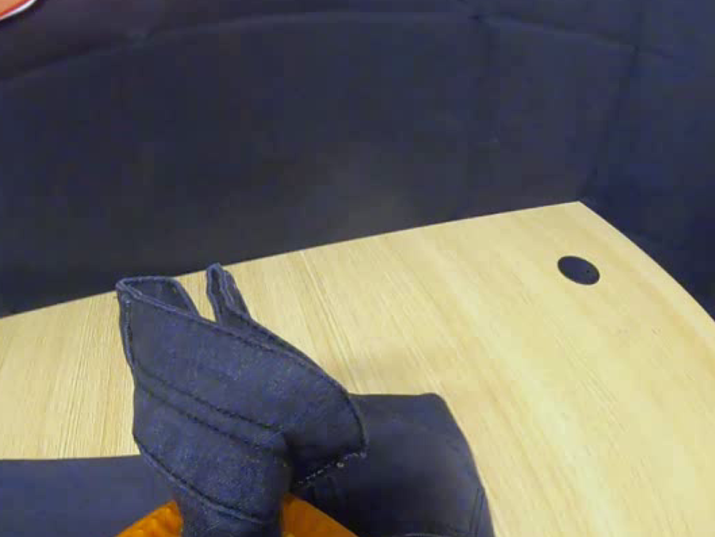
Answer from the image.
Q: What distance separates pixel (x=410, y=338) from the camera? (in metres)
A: 0.392m
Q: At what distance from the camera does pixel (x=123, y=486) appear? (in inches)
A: 9.5in
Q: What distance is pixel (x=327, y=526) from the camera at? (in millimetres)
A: 106mm
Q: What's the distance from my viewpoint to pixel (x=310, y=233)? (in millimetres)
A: 495mm
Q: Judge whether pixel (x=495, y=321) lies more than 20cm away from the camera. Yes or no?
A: yes
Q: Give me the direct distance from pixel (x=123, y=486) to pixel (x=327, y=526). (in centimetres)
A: 22.5cm
